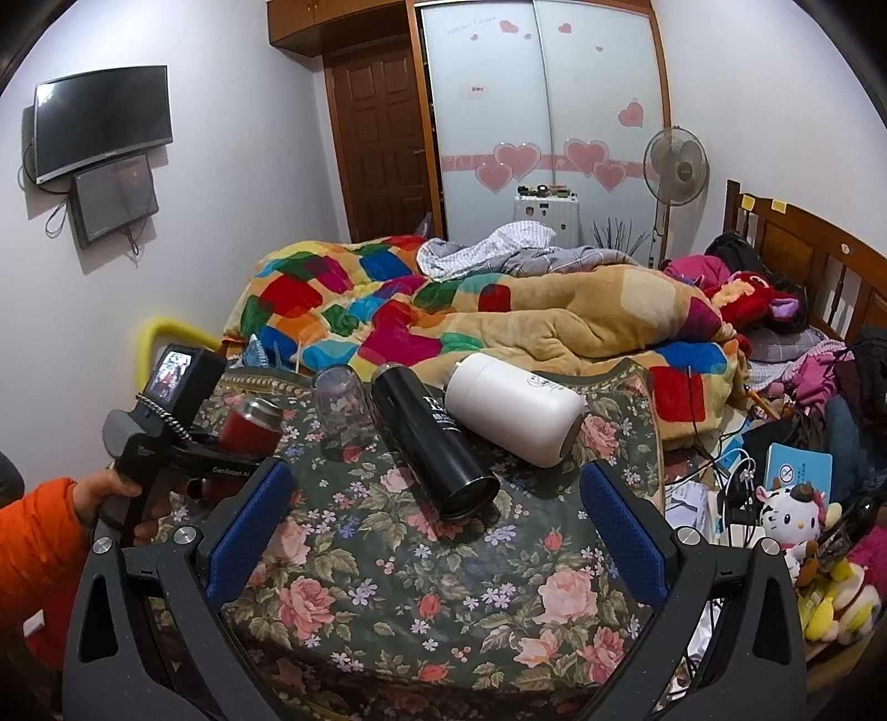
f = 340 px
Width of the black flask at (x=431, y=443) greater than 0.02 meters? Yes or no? Yes.
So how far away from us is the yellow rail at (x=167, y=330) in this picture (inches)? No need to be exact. 46 inches.
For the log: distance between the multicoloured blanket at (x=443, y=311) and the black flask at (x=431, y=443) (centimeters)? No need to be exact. 57 centimeters.
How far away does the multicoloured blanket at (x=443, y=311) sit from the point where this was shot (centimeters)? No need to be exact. 84 centimeters.
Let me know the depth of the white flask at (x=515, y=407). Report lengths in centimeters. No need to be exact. 32 centimeters.
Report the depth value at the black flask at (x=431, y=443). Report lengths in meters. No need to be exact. 0.31 meters.
